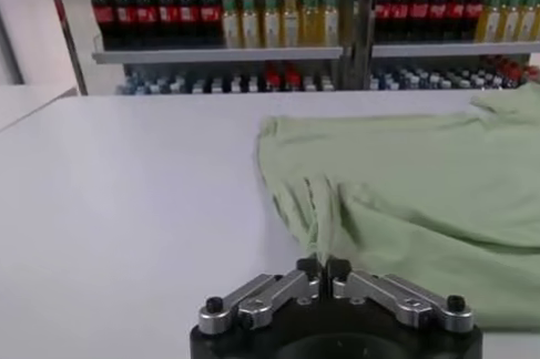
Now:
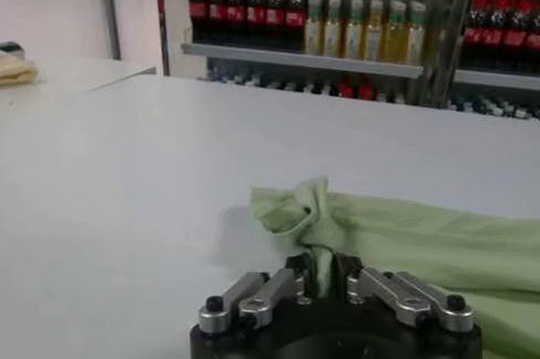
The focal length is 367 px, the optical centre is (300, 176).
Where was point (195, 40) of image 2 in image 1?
[107, 47]
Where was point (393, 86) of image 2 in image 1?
[317, 67]
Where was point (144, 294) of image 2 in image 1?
[141, 315]
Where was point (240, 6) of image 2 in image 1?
[150, 6]
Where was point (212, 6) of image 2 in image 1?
[119, 9]
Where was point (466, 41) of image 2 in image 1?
[377, 18]
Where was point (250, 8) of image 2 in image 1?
[161, 7]
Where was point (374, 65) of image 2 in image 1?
[296, 51]
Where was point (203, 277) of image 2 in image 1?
[191, 288]
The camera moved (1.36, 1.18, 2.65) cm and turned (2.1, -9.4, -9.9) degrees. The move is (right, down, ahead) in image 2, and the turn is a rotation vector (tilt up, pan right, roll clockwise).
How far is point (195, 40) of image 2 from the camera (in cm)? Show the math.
In image 1: (107, 47)
Lens distortion: small
With the camera's turn undone = (107, 47) rotated by (-2.1, 9.4, 9.9) degrees = (201, 46)
Disparity in x = 201 - 195 = 6 px, too small to triangulate
Estimated depth ≈ 137.4 cm
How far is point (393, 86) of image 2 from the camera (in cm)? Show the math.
In image 1: (317, 67)
Lens distortion: small
With the camera's turn undone = (317, 67) rotated by (-2.1, 9.4, 9.9) degrees = (395, 89)
Disparity in y = 89 - 86 = 3 px, too small to triangulate
Estimated depth ≈ 154.9 cm
